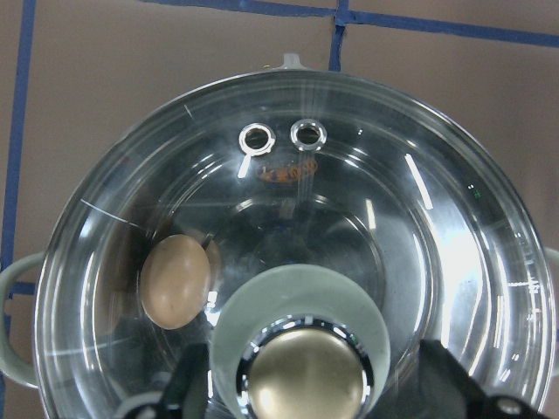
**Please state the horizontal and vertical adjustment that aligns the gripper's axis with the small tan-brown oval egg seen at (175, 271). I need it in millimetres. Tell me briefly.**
Roughly 76 mm left and 11 mm up.

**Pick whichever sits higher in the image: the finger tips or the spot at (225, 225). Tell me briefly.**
The spot at (225, 225) is higher in the image.

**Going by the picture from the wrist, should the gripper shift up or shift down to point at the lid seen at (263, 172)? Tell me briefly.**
In the picture, up.

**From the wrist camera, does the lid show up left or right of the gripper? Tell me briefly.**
Left, that's it.

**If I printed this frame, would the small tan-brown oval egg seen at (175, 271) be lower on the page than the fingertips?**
No.

